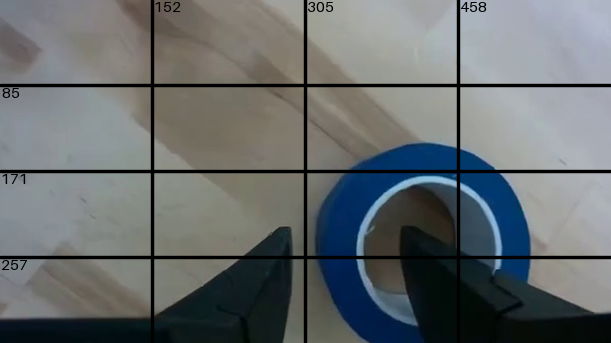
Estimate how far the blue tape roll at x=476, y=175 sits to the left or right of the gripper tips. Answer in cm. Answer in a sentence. The left/right gap between the gripper fingers and the blue tape roll at x=476, y=175 measures 3.5 centimetres to the right.
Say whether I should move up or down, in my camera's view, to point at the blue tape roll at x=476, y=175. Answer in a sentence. From the wrist cam's viewpoint, getting the tool on the blue tape roll at x=476, y=175 means going up.
